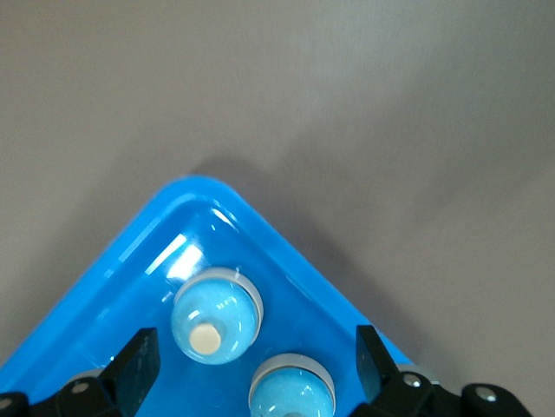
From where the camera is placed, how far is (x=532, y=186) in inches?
8.83

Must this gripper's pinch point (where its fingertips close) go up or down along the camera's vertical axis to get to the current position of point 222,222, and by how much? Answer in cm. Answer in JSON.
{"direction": "up", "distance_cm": 5.1}

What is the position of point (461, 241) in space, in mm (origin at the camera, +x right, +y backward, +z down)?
(128, -234, 22)

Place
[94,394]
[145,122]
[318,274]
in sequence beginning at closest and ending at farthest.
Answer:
1. [94,394]
2. [318,274]
3. [145,122]

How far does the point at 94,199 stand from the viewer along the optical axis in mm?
248

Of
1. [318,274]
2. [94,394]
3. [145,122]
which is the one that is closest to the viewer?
[94,394]

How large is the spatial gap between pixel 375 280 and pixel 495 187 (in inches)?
4.06

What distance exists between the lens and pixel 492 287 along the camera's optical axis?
0.780 feet

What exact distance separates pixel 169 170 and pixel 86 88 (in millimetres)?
82

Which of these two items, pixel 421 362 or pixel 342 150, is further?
pixel 421 362

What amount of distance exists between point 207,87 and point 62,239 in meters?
0.16

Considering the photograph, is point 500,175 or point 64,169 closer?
point 500,175

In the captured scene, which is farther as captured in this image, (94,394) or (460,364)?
(460,364)

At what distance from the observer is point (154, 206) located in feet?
0.68

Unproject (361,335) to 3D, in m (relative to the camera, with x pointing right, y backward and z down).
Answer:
(0.034, -0.138, 0.052)

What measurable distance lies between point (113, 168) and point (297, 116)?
0.14 metres

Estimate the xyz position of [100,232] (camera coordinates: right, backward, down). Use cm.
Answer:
(-13.6, -25.2, 1.7)

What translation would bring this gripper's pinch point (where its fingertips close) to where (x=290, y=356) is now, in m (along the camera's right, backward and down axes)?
(0.019, -0.087, 0.050)

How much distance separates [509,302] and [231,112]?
0.784 feet

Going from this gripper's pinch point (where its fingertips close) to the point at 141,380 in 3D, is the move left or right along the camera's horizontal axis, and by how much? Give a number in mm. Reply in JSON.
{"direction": "left", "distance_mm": 43}

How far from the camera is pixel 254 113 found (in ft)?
0.75

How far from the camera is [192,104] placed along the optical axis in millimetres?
232

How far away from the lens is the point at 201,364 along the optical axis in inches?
10.28

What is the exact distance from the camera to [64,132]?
24.1cm

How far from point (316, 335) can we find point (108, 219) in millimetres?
179

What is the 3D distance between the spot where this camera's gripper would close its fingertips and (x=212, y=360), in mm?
77

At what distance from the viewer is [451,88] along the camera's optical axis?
0.22 meters
